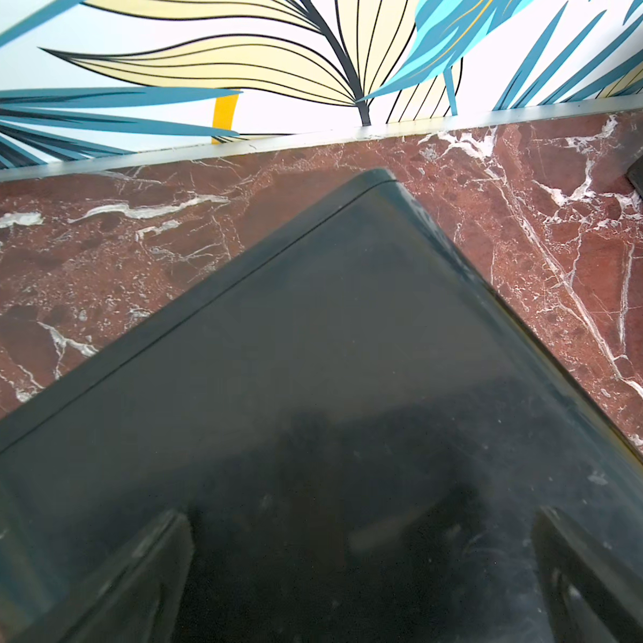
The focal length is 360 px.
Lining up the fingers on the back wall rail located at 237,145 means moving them 12.3 centimeters to the left and 7.1 centimeters up.
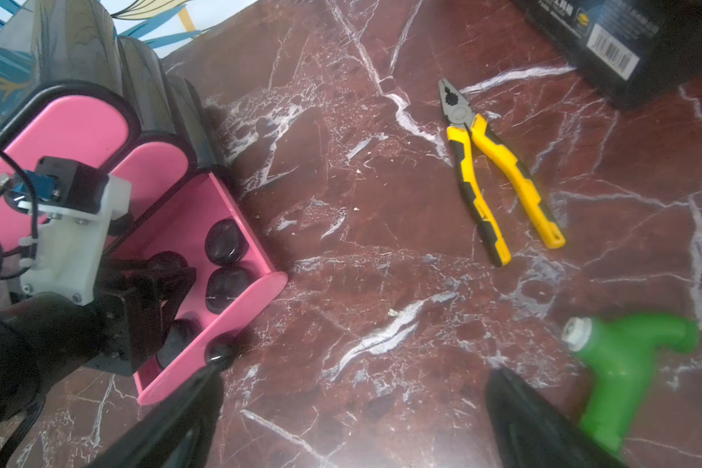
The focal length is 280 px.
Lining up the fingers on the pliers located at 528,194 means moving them 13.6 centimeters to the right and 0.7 centimeters up.
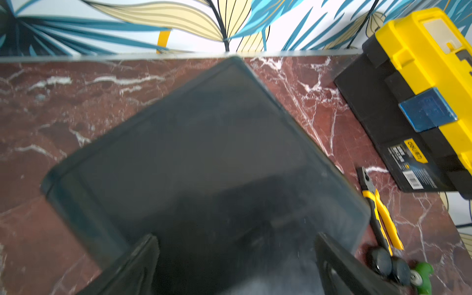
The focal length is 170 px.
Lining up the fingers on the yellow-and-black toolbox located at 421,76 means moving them 34.8 centimeters to the right and 5.9 centimeters up.
